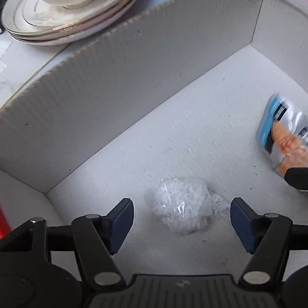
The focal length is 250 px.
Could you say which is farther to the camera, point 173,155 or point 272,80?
point 272,80

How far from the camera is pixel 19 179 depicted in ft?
0.584

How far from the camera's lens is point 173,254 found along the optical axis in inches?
7.59

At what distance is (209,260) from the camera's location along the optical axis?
18.8 cm

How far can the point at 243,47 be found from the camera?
26.0 cm

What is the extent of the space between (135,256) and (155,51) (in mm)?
161

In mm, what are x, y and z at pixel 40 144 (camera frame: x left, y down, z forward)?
(82, -6, 170)

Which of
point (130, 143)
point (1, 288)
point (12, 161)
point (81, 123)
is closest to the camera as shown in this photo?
point (1, 288)

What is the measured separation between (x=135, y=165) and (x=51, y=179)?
3.01 inches

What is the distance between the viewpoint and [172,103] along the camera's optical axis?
24.3 centimetres

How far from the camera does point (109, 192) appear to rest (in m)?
0.217

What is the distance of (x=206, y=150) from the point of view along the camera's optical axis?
223 millimetres

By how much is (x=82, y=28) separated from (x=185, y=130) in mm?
163

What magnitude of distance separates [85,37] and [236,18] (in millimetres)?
190

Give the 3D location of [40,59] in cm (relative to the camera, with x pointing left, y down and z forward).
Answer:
(14.9, -11.8, 28.9)

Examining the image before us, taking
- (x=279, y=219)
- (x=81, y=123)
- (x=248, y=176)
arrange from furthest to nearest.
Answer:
(x=248, y=176) > (x=81, y=123) > (x=279, y=219)

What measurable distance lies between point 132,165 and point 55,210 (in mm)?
82

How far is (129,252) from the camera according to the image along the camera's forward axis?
19.6cm

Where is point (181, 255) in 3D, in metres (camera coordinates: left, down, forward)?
(-0.021, 0.081, 0.192)

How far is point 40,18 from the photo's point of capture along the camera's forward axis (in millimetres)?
269

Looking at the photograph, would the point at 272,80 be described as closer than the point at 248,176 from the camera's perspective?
No

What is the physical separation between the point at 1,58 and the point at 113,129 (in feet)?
0.763

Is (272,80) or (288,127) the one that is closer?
(288,127)
